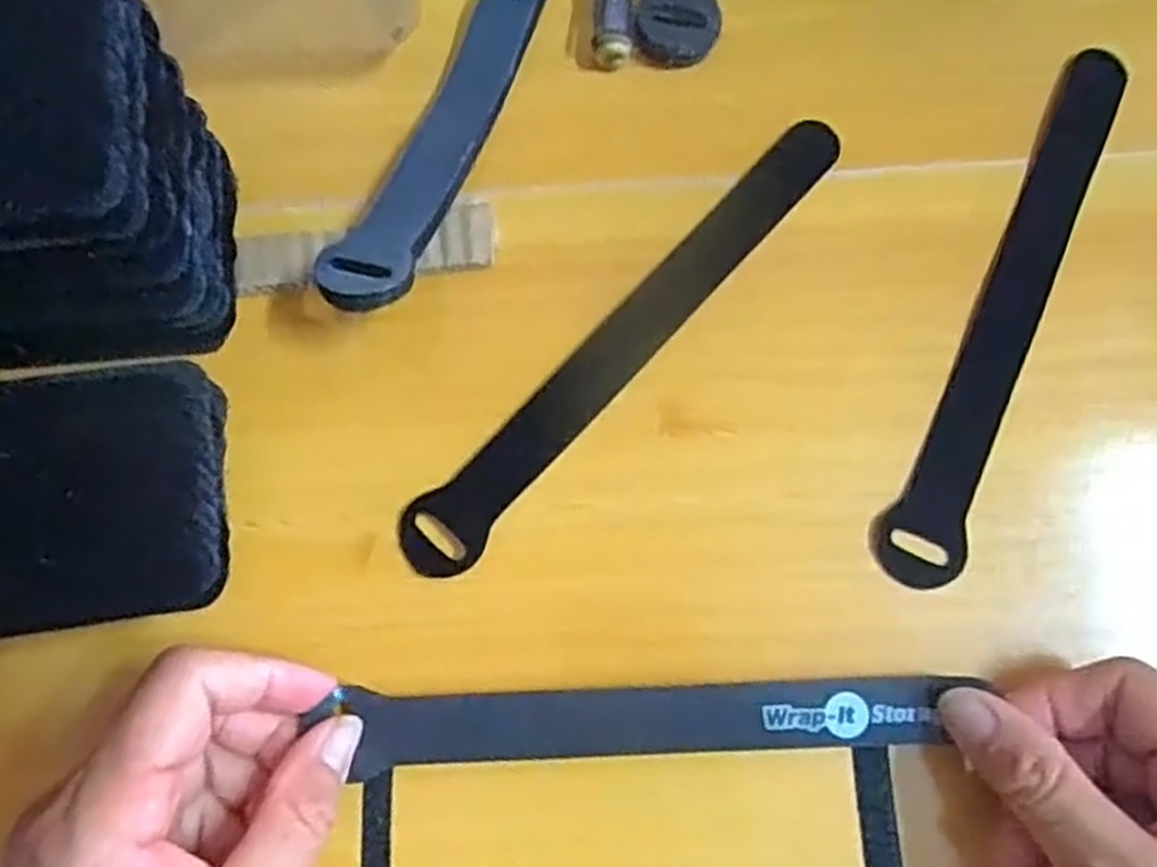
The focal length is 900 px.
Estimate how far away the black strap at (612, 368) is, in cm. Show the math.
Edges: (836, 138), (410, 567)
Real span: about 19.9 cm
Span in the image = sqrt((836 - 410)^2 + (567 - 138)^2) = 605 px
Depth = focal length * real span / span in the image = 900 * 19.9 / 605 = 29.6 cm
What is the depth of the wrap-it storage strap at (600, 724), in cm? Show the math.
Edges: (299, 728), (936, 715)
Real span: about 18.5 cm
Span in the image = sqrt((936 - 299)^2 + (728 - 715)^2) = 637 px
Depth = focal length * real span / span in the image = 900 * 18.5 / 637 = 26.1 cm
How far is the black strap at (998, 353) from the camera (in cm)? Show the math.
Edges: (1083, 50), (903, 586)
Real span: about 18.7 cm
Span in the image = sqrt((1083 - 903)^2 + (586 - 50)^2) = 565 px
Depth = focal length * real span / span in the image = 900 * 18.7 / 565 = 29.8 cm
